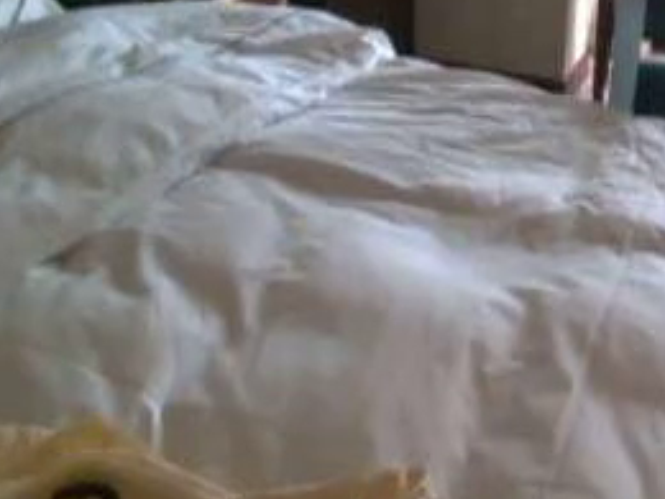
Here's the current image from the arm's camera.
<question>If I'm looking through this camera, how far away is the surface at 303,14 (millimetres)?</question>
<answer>1722 mm</answer>
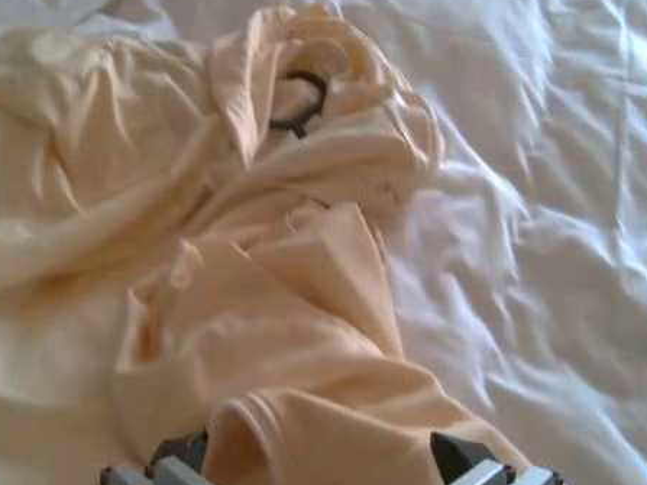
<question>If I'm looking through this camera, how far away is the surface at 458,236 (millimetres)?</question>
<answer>432 mm</answer>
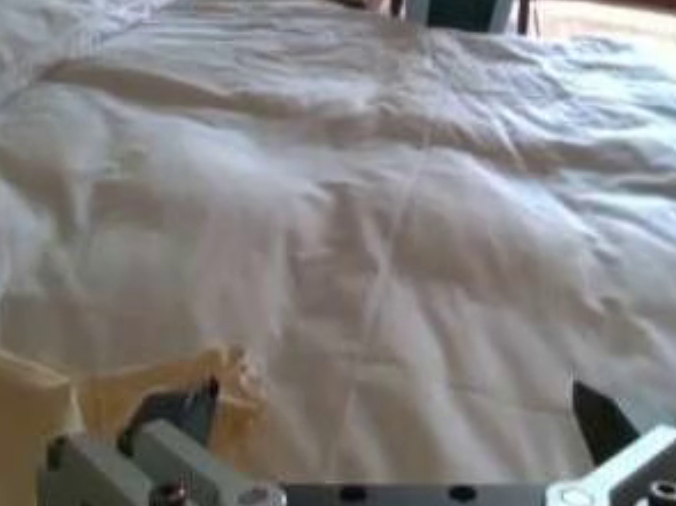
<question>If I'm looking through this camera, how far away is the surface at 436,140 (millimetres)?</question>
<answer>1057 mm</answer>
